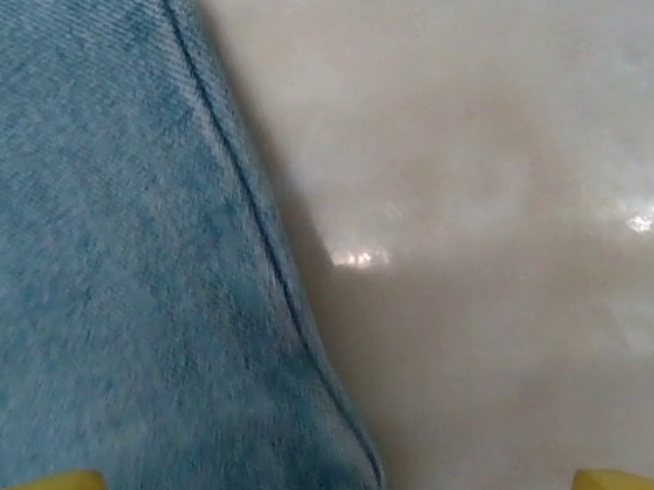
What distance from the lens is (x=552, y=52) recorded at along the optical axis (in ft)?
0.345

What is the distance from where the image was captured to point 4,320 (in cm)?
13.7

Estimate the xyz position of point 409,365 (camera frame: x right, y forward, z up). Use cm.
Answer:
(1.5, 11.7, -2.2)

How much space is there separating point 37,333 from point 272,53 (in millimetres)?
75

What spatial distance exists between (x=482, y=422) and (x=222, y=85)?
0.251ft

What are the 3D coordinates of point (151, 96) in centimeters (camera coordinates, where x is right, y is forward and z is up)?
(-3.3, 12.3, 2.8)

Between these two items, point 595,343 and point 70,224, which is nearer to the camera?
point 595,343

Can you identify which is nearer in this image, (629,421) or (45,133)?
(629,421)

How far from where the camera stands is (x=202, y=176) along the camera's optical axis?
0.121m

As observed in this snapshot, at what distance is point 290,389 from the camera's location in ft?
0.398

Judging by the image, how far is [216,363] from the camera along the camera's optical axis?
0.410ft

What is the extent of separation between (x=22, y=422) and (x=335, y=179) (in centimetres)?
8.6

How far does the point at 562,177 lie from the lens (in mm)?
107

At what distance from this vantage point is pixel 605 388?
0.109 meters

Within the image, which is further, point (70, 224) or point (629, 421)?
point (70, 224)

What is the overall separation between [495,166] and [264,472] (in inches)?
2.79

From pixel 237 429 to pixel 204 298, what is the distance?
2.6cm

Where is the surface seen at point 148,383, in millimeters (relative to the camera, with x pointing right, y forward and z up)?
(-36, 129, -28)

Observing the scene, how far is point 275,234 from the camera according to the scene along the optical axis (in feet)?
0.392

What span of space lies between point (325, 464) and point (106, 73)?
8.4 cm

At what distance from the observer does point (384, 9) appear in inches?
4.36
